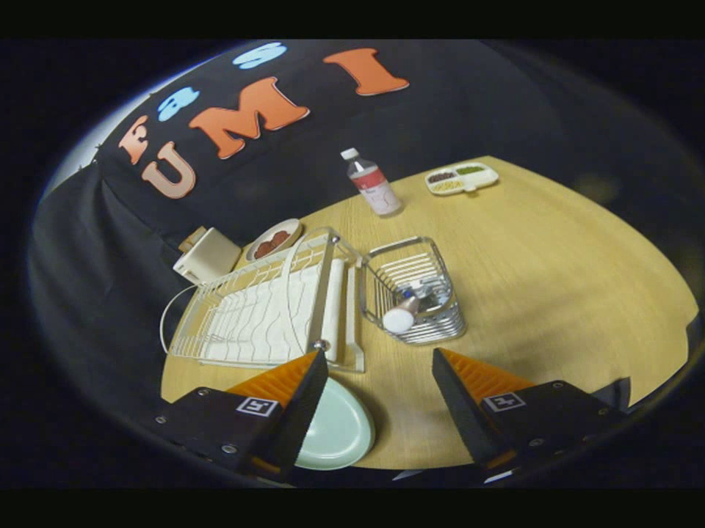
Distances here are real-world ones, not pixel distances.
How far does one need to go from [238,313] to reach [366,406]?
0.39 meters

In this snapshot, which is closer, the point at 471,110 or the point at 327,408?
the point at 327,408

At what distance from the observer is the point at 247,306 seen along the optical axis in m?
0.50

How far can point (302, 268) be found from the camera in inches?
18.98

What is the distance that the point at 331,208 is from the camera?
677 mm

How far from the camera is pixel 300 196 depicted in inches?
30.86

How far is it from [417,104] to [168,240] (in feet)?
4.07

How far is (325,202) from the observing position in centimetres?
79.7

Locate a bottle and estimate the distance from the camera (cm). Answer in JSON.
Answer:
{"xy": [371, 184], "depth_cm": 43.1}

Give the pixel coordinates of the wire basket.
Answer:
[416,290]

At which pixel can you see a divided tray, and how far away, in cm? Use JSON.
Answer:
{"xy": [462, 178], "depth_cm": 45.2}

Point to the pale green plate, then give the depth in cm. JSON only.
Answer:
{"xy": [341, 432], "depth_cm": 20.5}

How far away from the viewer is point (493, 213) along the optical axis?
354 millimetres

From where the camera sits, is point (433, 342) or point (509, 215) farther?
point (509, 215)

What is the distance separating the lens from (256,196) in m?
0.79

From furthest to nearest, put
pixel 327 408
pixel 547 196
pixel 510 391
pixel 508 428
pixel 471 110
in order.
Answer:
pixel 471 110 → pixel 547 196 → pixel 327 408 → pixel 510 391 → pixel 508 428

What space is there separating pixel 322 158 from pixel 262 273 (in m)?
0.43

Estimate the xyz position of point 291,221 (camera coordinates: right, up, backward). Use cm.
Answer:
(-18.5, 14.6, -69.8)

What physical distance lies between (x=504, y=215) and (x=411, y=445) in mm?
405

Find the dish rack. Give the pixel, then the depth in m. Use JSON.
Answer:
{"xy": [259, 314], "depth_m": 0.457}

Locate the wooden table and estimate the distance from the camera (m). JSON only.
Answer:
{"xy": [553, 294], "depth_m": 0.212}

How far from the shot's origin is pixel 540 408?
5.2 centimetres

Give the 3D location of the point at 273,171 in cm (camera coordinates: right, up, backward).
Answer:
(-26.4, 34.9, -71.4)
